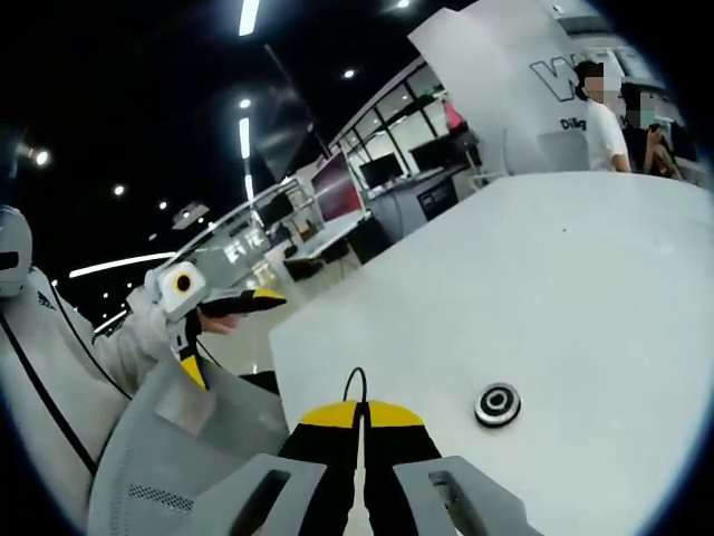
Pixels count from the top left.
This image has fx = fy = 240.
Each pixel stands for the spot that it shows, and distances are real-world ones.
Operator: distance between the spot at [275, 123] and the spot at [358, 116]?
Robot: 374.4 cm
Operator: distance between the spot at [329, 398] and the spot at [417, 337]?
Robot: 14.8 cm
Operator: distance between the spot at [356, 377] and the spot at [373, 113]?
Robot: 438.0 cm
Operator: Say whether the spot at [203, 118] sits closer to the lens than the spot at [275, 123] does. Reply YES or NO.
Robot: NO
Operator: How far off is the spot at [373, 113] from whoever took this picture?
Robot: 336.9 cm
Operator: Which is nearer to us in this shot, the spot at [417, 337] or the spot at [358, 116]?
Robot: The spot at [417, 337]
